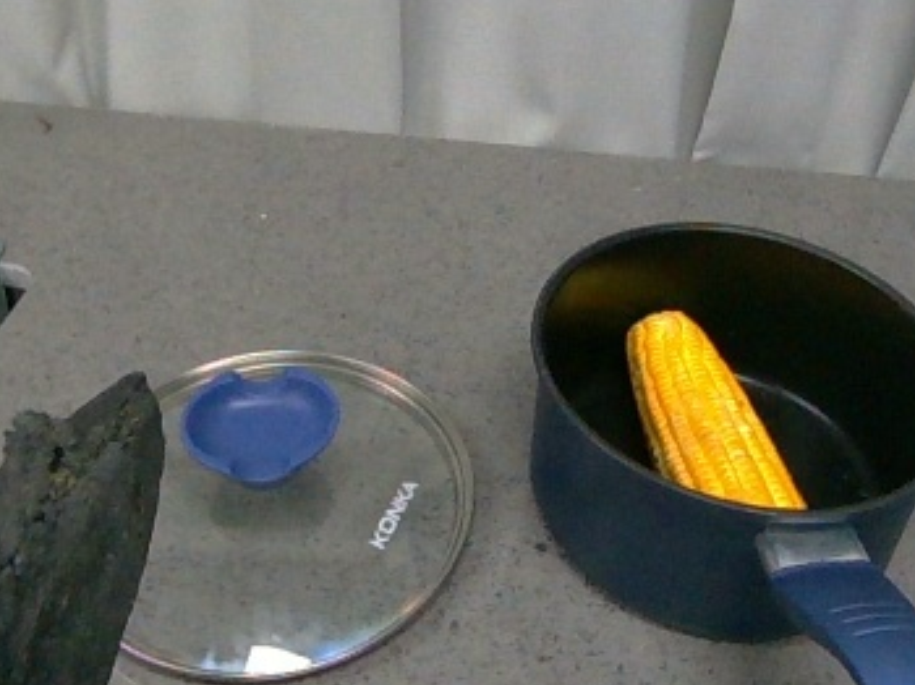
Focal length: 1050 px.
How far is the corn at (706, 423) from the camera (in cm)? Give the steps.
Real size ≈ 4.4 cm
Edge pixels: (654, 453), (747, 400)
Size in pixels = √((747 - 654)² + (453 - 400)²) = 107 px
Depth = focal length · real size / size in pixels = 1050 · 4.4 / 107 = 43.2 cm
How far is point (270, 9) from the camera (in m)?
0.674
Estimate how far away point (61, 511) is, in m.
0.078
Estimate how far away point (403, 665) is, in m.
0.387
